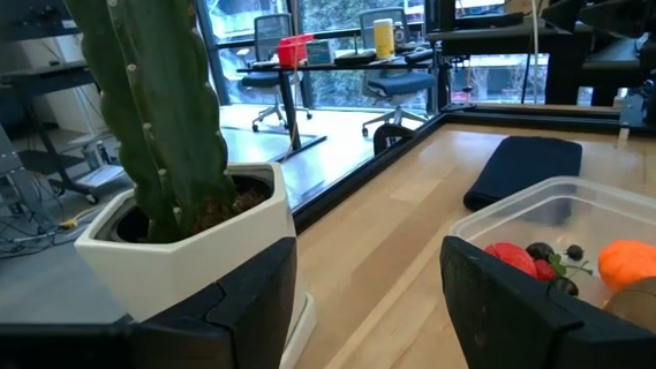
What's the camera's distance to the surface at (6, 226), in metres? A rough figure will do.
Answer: 2.50 metres
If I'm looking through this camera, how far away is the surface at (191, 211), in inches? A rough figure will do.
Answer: 10 inches
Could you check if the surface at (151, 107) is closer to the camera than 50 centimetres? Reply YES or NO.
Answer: YES
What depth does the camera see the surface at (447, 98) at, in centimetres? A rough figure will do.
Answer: 225 centimetres
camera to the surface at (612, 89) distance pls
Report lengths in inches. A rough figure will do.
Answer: 33 inches
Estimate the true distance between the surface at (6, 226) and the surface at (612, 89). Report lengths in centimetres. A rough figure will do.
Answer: 328 centimetres
